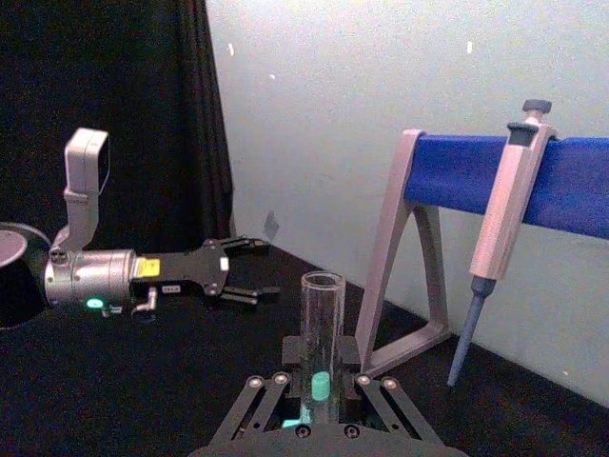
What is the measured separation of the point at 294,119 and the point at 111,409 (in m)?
0.561

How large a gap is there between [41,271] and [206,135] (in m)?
0.678

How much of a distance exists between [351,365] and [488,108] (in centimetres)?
38.8

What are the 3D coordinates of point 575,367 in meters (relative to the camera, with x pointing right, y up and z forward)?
(0.291, -0.148, 0.396)

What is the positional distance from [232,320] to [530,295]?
1.271 feet

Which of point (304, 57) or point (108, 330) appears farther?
point (304, 57)

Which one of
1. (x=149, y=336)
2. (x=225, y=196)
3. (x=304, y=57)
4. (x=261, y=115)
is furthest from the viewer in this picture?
(x=225, y=196)

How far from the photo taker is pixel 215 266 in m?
0.402

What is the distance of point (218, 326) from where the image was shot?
21.09 inches

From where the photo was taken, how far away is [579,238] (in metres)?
0.371

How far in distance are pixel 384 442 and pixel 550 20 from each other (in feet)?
1.392

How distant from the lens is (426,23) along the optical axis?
462mm

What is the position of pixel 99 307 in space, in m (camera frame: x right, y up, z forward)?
(-0.204, -0.080, 0.375)

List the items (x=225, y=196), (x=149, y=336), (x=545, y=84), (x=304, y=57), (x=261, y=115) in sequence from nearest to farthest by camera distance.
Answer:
1. (x=545, y=84)
2. (x=149, y=336)
3. (x=304, y=57)
4. (x=261, y=115)
5. (x=225, y=196)

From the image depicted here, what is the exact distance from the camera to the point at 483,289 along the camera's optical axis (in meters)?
0.289

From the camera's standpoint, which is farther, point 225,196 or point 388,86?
point 225,196

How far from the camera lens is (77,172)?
11.44 inches

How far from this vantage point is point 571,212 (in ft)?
0.862

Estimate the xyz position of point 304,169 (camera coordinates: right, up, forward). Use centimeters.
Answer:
(0.5, 11.5, 73.5)

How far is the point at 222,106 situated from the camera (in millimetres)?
966

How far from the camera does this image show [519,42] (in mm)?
382

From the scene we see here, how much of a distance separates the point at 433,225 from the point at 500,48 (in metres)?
0.202

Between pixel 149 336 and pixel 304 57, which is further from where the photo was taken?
pixel 304 57
